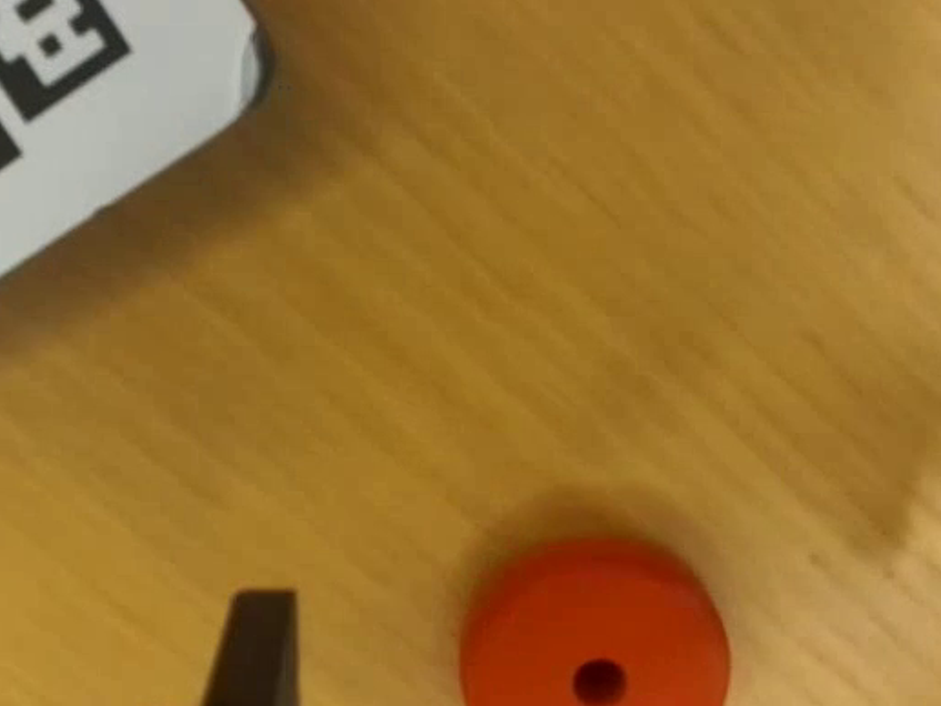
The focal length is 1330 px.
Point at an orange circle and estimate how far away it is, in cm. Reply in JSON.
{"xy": [592, 645], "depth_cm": 18.0}
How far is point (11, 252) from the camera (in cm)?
15.6
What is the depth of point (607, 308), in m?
0.17
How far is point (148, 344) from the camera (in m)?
0.18
